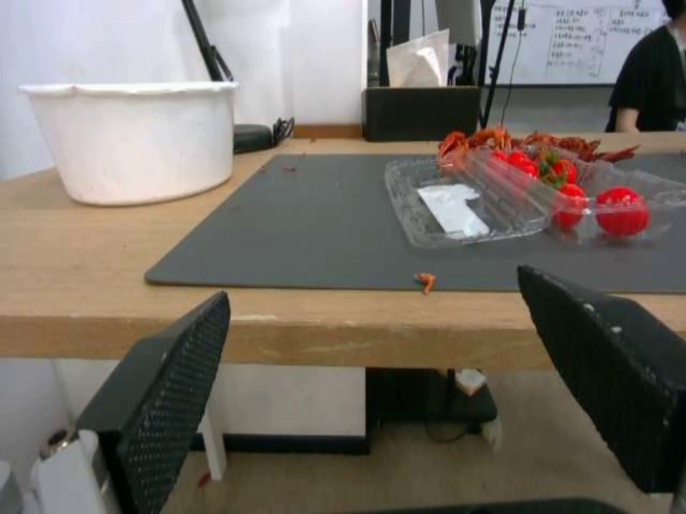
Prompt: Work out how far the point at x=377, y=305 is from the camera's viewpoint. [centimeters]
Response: Approx. 20.4 cm

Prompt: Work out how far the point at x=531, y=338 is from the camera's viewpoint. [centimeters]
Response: Approx. 18.5 cm

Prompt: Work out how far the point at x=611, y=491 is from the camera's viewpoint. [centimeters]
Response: Approx. 97.7 cm

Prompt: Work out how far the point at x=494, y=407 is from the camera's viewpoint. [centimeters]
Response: Approx. 113.0 cm

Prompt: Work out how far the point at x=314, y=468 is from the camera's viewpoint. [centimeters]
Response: Approx. 105.0 cm

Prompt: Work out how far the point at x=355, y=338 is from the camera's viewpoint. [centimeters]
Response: Approx. 19.1 cm

